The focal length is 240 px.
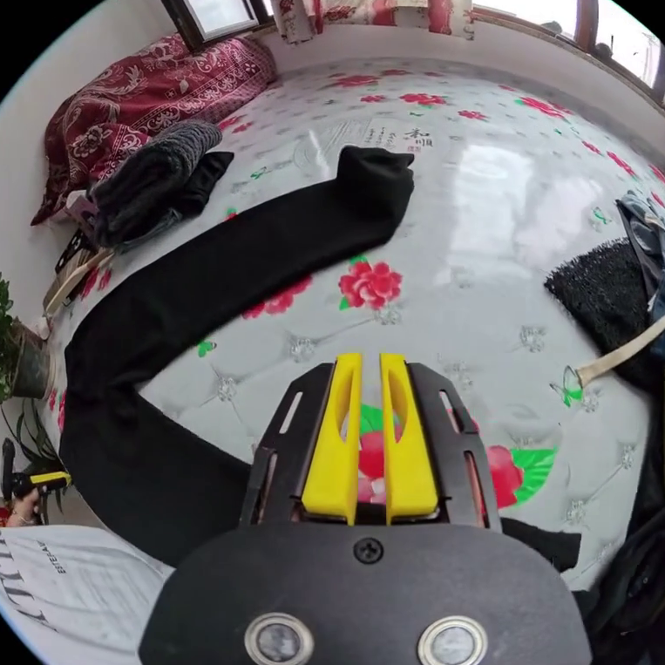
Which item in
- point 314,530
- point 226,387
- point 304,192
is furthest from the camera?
point 304,192

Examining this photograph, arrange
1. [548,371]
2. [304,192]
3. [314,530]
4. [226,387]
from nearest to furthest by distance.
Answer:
[314,530] → [548,371] → [226,387] → [304,192]

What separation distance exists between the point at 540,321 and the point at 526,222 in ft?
0.670

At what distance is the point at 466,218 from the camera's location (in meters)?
0.359

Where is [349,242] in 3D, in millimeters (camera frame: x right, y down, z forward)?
(24, -141, 371)

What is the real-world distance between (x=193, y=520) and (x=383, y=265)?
0.468 metres

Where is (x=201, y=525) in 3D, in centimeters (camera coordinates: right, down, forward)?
(-19.2, 25.8, 24.5)

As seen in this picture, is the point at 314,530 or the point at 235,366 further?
the point at 235,366

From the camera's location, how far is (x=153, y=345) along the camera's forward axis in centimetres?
39.3

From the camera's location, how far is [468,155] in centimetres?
43.0

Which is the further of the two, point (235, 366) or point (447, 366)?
point (235, 366)

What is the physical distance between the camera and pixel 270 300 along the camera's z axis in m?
0.381

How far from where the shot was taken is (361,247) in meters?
0.373

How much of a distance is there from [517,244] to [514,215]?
0.076 m

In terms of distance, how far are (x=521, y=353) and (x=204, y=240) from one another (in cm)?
60.6

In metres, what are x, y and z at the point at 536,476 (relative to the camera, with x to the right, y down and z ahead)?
(0.247, 0.170, 0.195)

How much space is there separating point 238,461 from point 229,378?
124 mm

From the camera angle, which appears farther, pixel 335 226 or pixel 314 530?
pixel 335 226

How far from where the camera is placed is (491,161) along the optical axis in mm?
411

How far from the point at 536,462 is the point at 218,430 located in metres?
0.437

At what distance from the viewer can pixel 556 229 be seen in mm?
313

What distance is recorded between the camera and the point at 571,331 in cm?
24.8

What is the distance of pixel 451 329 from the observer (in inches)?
11.63
